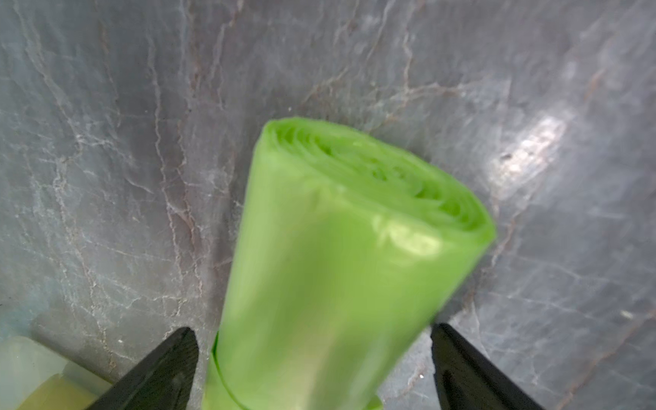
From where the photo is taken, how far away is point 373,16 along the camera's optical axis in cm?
6.7

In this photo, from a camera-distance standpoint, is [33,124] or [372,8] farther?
[33,124]

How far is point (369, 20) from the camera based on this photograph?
6.7 cm

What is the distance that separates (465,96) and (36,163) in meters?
0.176

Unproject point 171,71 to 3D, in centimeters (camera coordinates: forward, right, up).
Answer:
(8.1, -5.2, 4.1)

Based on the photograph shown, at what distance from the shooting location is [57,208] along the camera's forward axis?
11.8 cm

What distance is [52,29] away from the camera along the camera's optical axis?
0.082 metres

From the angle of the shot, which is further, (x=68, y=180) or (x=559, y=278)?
(x=68, y=180)

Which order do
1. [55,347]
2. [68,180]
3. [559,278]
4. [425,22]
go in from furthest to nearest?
[55,347], [68,180], [559,278], [425,22]

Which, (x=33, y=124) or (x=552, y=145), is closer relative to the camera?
(x=552, y=145)

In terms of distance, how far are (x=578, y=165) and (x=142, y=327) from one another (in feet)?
0.685

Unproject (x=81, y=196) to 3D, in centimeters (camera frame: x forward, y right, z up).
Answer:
(11.2, -11.6, 0.4)

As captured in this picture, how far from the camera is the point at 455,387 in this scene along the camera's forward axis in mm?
87

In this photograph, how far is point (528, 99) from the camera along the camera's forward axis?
6.9cm

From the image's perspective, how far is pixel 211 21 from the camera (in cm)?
7.3

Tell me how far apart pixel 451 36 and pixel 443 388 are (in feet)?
0.331

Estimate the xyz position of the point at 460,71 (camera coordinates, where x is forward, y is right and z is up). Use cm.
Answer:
(6.9, 3.4, 3.3)

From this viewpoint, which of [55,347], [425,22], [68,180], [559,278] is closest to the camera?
[425,22]

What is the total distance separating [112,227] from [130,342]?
8.6cm

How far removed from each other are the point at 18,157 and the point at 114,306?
0.086 meters

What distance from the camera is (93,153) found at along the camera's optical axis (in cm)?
10.0

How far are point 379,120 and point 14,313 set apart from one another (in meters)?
0.282

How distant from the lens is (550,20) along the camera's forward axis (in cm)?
6.2
